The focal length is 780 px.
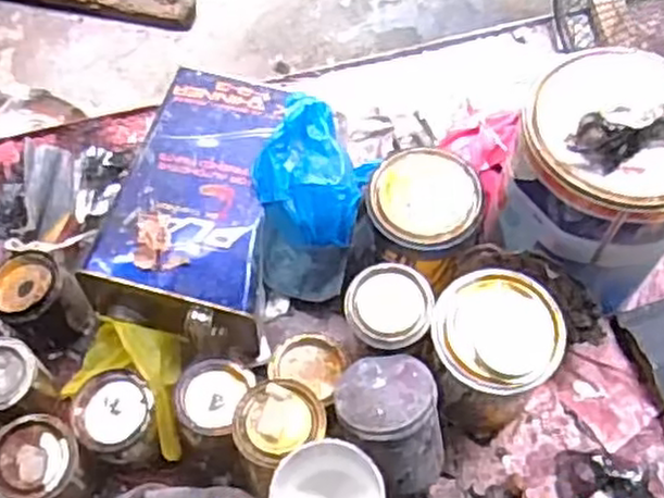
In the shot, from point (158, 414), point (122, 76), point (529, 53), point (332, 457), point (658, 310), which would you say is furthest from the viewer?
point (122, 76)

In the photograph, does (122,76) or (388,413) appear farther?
(122,76)

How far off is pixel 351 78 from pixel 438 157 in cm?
24.4

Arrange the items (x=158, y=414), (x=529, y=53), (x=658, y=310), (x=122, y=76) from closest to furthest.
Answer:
1. (x=158, y=414)
2. (x=658, y=310)
3. (x=529, y=53)
4. (x=122, y=76)

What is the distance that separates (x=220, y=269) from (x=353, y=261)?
174 mm

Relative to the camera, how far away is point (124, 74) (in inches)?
71.35

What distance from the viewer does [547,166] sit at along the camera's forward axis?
0.624 meters

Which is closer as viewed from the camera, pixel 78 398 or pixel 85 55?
pixel 78 398

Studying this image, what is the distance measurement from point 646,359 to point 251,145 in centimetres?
41.9

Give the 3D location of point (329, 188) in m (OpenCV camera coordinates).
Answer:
(-0.002, -0.053, 0.689)

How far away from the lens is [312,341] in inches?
28.10

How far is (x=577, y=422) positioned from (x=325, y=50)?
51.79 inches

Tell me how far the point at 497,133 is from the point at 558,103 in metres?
0.173

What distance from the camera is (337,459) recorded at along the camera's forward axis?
0.598 metres

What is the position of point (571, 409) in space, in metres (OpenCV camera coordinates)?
(0.226, 0.152, 0.748)

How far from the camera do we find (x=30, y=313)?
0.704m

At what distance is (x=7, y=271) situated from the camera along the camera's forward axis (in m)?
0.730

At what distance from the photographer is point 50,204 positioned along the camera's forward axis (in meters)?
0.817

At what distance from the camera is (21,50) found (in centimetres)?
186.6

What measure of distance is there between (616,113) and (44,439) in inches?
21.31

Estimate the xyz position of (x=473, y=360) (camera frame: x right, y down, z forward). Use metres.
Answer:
(0.112, 0.089, 0.627)

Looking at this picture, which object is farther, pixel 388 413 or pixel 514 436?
pixel 514 436

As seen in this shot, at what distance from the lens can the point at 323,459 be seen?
0.593 metres
